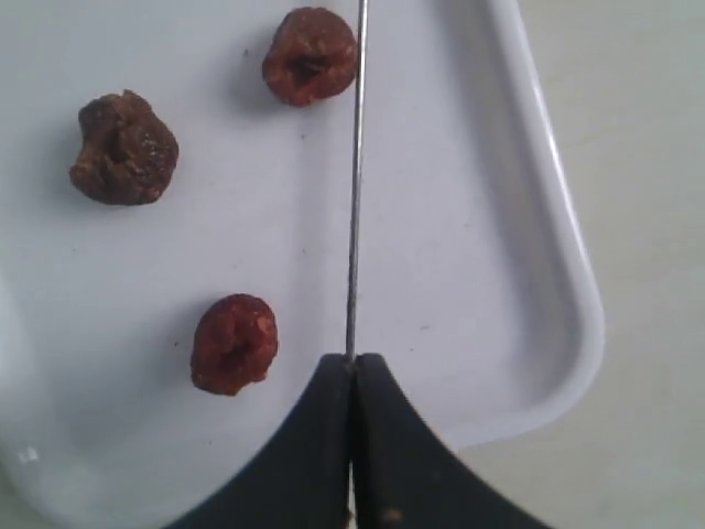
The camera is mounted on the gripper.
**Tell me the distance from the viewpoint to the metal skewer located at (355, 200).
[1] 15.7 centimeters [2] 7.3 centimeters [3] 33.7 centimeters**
1

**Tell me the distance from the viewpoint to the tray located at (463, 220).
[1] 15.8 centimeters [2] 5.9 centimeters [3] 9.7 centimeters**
1

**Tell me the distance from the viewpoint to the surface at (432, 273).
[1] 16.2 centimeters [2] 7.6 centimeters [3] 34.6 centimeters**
1

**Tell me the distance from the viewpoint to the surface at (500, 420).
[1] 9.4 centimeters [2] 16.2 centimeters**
2

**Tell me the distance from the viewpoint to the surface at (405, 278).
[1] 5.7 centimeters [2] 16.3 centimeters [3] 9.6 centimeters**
2

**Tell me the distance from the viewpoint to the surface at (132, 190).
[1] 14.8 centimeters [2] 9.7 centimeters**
1

